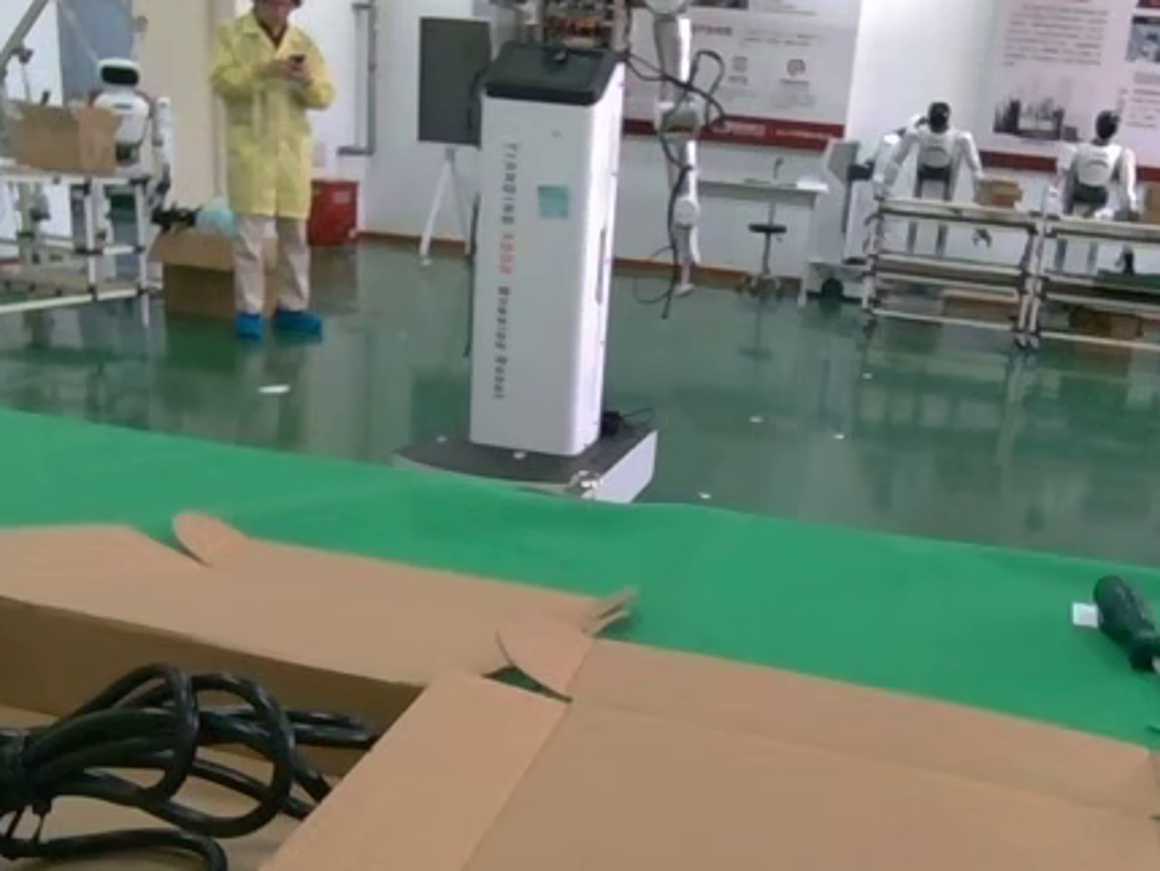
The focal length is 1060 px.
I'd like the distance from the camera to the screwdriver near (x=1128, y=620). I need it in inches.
It's roughly 25.9 inches from the lens.
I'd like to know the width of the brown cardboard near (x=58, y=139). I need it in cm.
Around 27.3 centimeters across.
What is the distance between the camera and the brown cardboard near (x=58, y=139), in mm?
I'd estimate 4520 millimeters.
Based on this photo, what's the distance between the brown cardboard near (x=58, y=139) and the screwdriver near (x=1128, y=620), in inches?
I'd say 204.2 inches.
